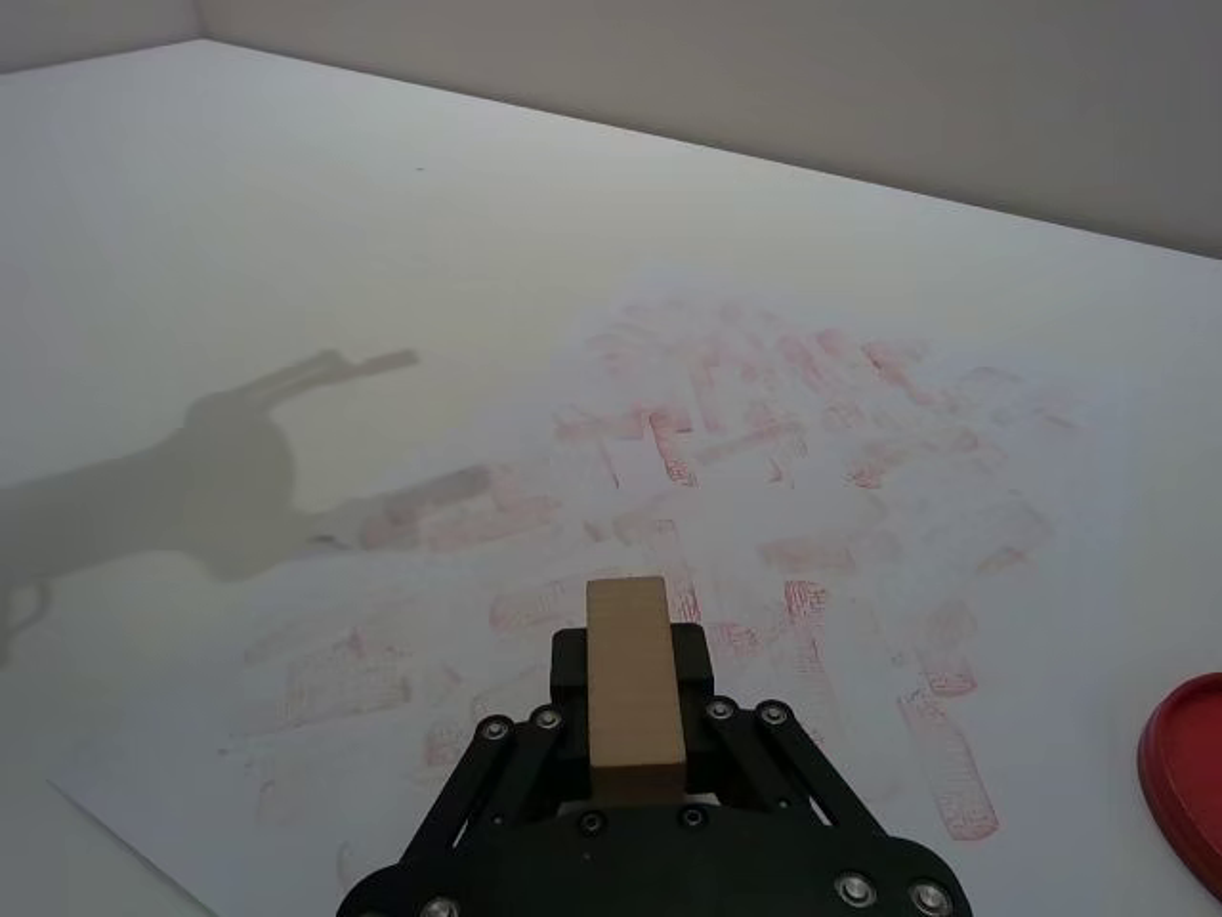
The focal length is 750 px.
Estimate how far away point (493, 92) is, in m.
0.570
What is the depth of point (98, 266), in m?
0.354
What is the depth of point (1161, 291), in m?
0.331
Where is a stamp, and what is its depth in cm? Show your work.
Location: (631, 688)
Edge pixels: (586, 693), (678, 689)
Size in pixels = √((678 - 586)² + (693 - 689)²) = 92 px
Physical size ≈ 1.8 cm
Depth = focal length × physical size / size in pixels = 750 × 1.8 / 92 = 14.7 cm
